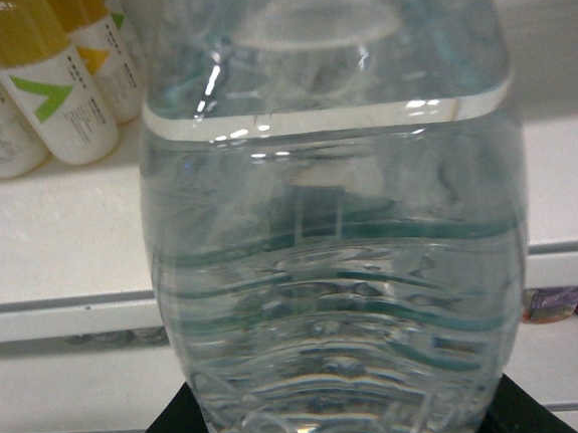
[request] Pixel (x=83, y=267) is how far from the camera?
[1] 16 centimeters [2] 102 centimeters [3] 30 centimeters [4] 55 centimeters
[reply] [3]
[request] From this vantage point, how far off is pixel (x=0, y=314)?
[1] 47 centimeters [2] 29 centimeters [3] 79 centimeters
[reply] [2]
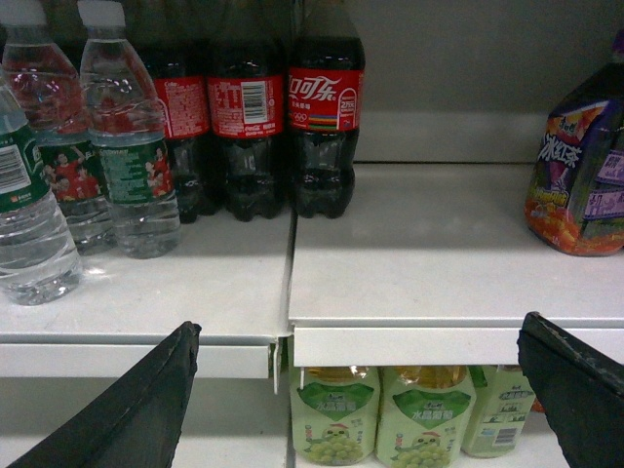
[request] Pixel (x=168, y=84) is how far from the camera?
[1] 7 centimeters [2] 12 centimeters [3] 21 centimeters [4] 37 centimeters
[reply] [4]
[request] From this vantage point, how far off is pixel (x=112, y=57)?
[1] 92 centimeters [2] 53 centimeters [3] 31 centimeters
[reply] [3]
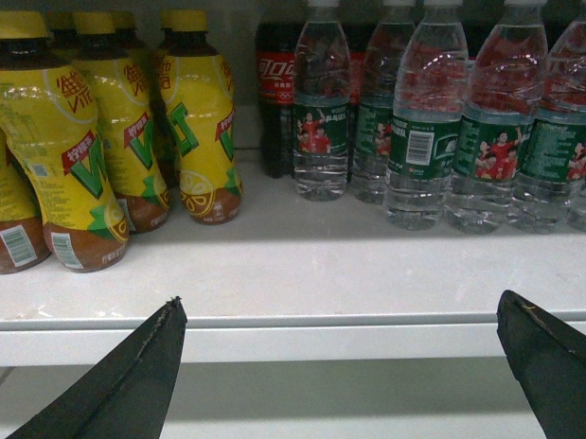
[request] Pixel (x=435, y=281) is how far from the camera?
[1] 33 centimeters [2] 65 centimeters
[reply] [1]
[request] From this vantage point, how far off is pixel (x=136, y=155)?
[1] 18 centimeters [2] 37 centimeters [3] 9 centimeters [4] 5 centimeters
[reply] [2]
